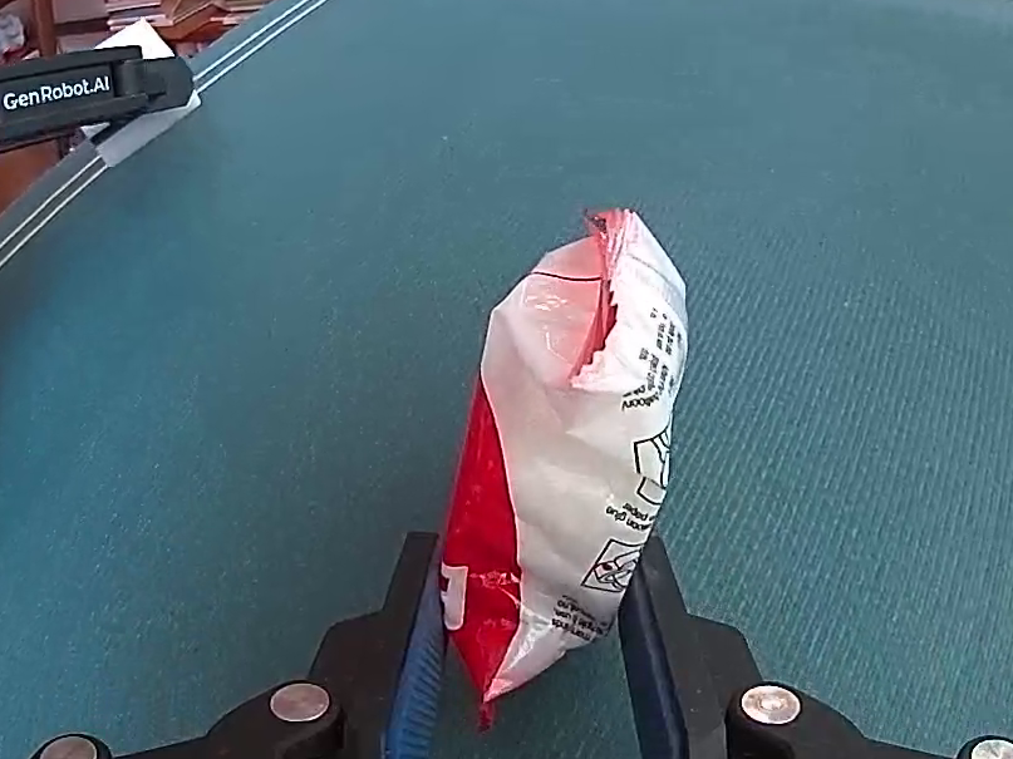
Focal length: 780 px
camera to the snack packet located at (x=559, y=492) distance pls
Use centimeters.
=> 9.6 cm
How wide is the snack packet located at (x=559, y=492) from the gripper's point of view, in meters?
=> 0.027 m
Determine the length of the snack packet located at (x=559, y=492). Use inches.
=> 2.6 in
